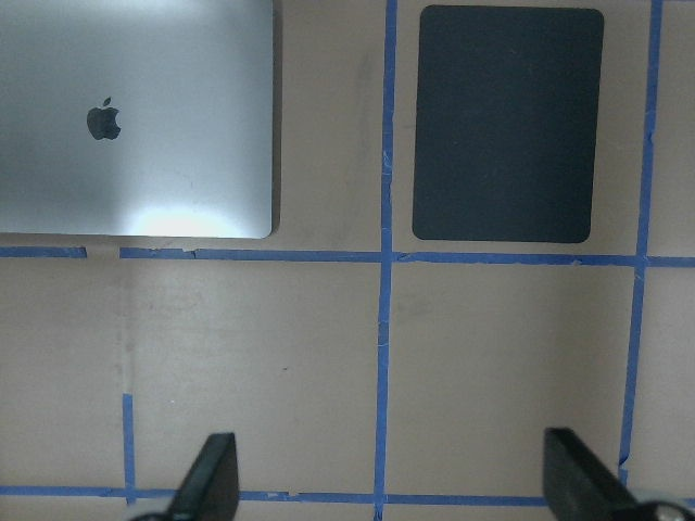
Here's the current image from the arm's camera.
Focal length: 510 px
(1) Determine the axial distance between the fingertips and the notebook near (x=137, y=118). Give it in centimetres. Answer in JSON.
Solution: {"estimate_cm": 31.1}
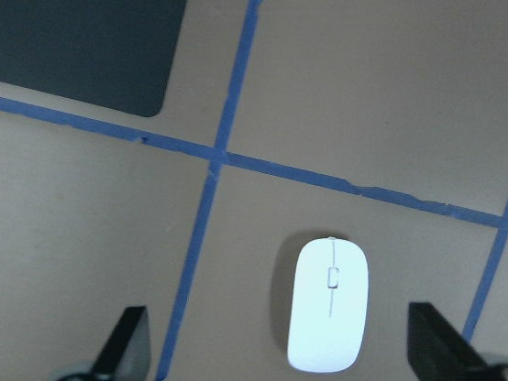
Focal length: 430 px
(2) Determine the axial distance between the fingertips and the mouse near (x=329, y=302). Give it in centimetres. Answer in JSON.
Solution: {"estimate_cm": 15.7}
